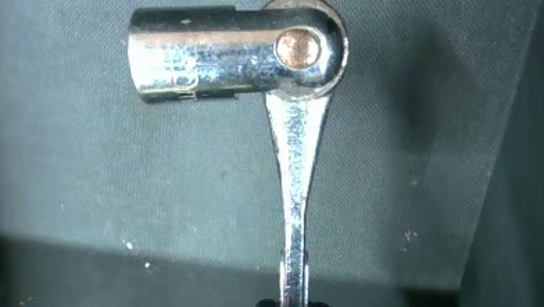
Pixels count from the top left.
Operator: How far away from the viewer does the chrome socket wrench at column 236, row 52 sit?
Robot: 7.2 centimetres.
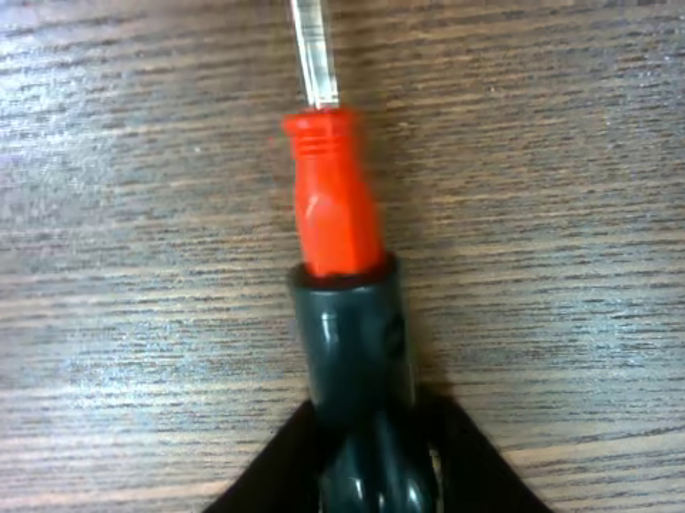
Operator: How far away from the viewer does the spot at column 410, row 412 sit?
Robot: 8.0 centimetres.
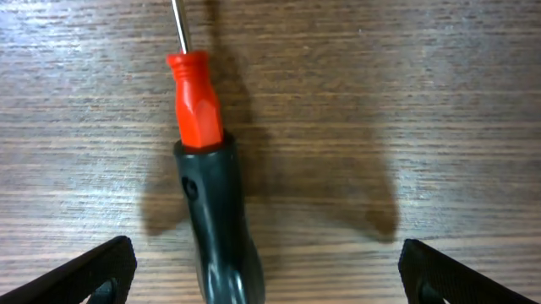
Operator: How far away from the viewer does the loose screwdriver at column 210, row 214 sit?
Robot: 7.7 centimetres.
